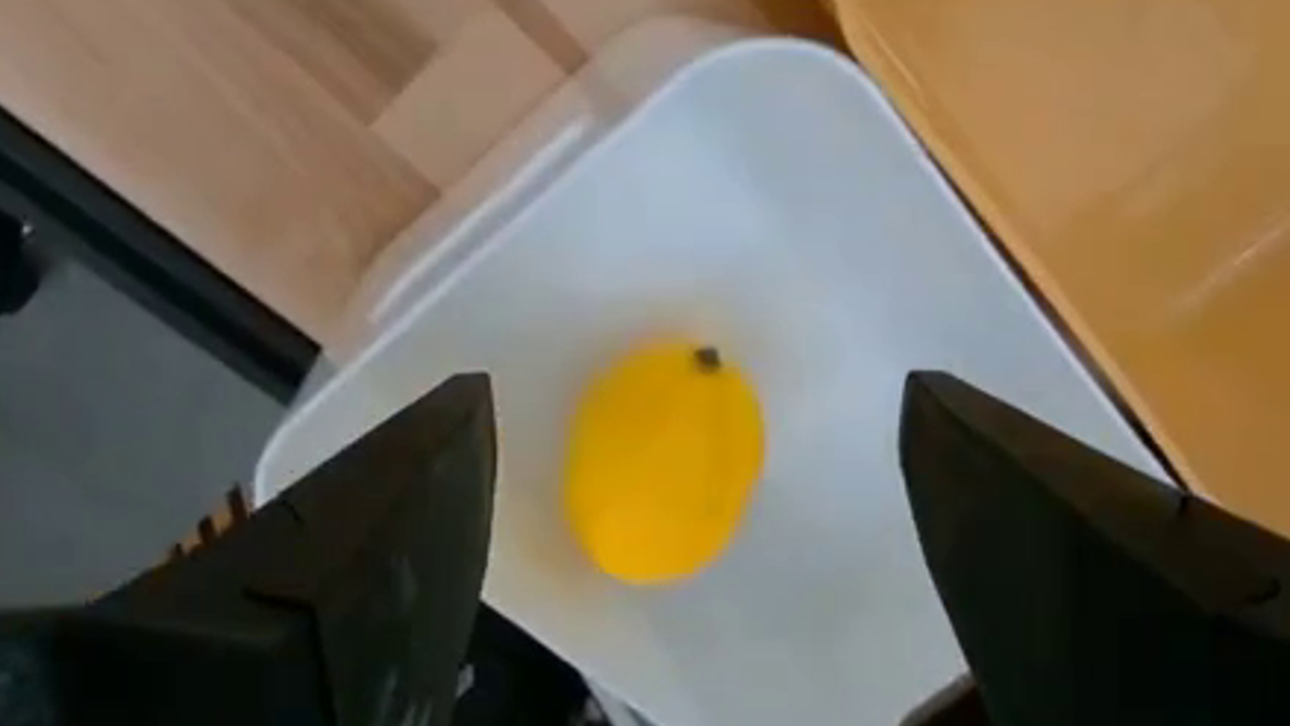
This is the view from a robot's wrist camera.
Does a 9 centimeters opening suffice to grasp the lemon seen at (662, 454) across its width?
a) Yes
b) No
a) Yes
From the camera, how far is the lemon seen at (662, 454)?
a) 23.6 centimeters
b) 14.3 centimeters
a) 23.6 centimeters
